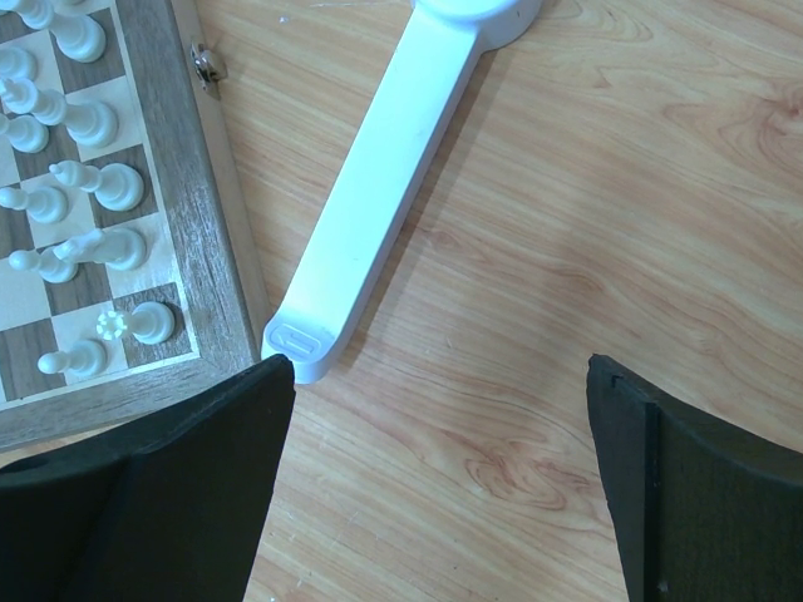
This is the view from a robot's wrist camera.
Is the board near <9, 316> right of the gripper or left of it? Format: JSON
=> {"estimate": "left"}
whats the distance to the white pole stand near <456, 28> from the gripper fingers
Give it in inches. Format: JSON
=> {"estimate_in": 5.7}
What is the lateral distance, with direction, from the gripper tips to the white pawn near <112, 182>? Give it in inches. Format: JSON Positive means right.
=> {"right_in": -5.4}
